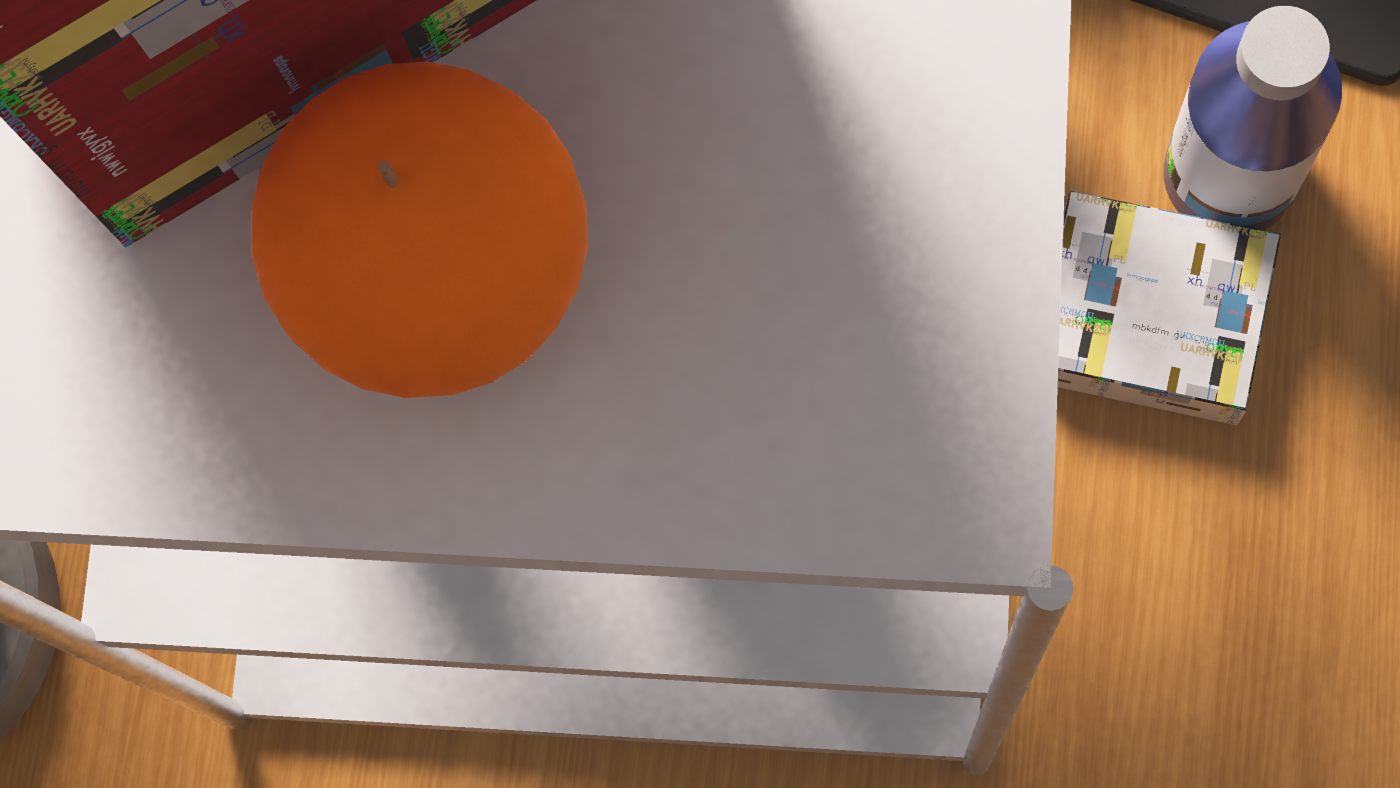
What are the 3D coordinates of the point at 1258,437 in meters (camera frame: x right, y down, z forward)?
(0.216, 0.017, 0.993)

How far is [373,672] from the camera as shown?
0.979 meters

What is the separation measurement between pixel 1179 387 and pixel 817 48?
397 millimetres

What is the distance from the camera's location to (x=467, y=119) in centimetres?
54.8

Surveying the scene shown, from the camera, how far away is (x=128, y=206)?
59.4 cm

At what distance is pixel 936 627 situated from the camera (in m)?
0.774

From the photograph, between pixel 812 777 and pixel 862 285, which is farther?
pixel 812 777

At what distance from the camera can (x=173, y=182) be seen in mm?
596

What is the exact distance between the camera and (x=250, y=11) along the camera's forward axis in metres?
0.544

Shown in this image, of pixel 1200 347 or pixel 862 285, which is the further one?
pixel 1200 347

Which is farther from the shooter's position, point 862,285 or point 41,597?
point 41,597

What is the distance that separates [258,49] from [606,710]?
17.96 inches

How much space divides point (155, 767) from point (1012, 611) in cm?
33.5

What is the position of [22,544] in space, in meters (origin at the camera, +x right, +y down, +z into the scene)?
(-0.258, 0.057, 0.979)

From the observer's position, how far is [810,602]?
77.9 cm

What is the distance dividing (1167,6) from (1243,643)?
257mm

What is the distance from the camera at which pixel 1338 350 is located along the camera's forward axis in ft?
3.278

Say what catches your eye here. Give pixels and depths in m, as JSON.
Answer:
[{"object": "box", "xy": [1162, 306], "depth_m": 0.980}]
